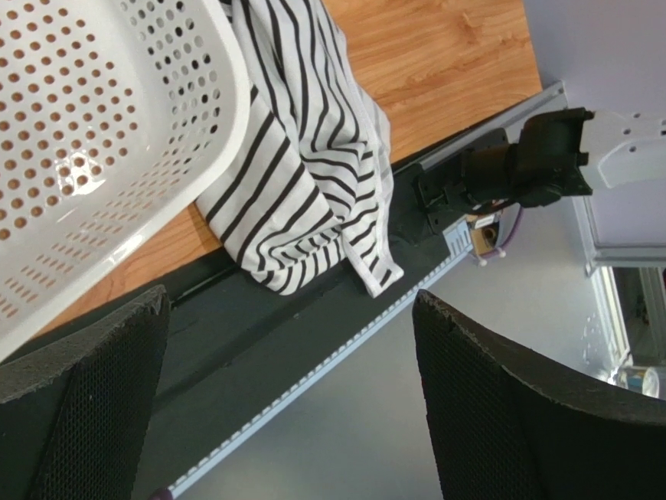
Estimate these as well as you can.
### Report the distance the striped cloth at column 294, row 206 lies ahead of the fingertips along the gripper's heading. (Unit: cm)
Approx. 16.7 cm.

### to reach the white basket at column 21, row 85 do the jaws go right? (yes/no)
No.

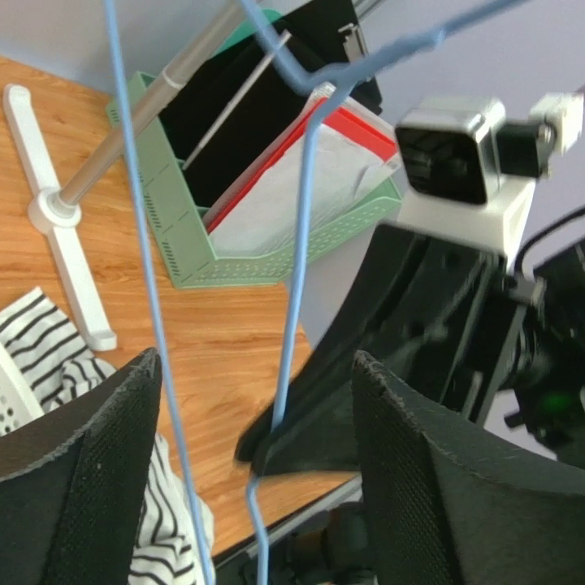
### Report the distance the striped cloth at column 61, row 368 lies ahead of the fingertips along the gripper's heading. (Unit: cm)
Approx. 20.9 cm.

### to reach the striped cloth do the jaws go right? (yes/no)
No.

